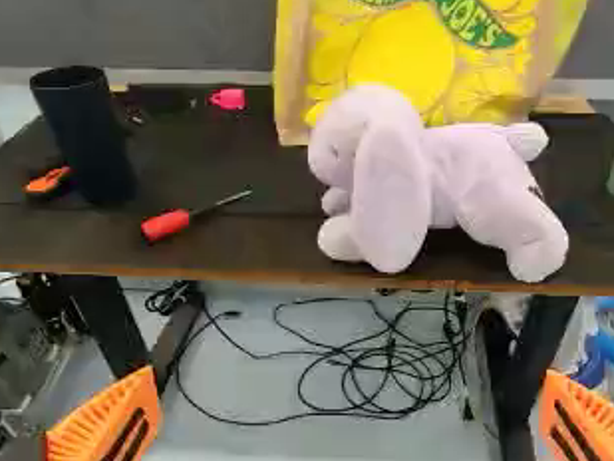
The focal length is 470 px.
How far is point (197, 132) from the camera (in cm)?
84.5
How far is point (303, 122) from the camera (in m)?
0.792
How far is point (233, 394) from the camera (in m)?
1.167
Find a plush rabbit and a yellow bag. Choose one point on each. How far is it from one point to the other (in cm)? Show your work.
Plush rabbit: at (400, 179), depth ≈ 47.5 cm
Yellow bag: at (461, 16), depth ≈ 74.9 cm
Gap across the image ≈ 34.5 cm
Depth gap = 74.9 − 47.5 = 27.4 cm
Straight-line distance = √(gap across the image² + depth gap²) = √(34.5² + 27.4²) = 44.1 cm
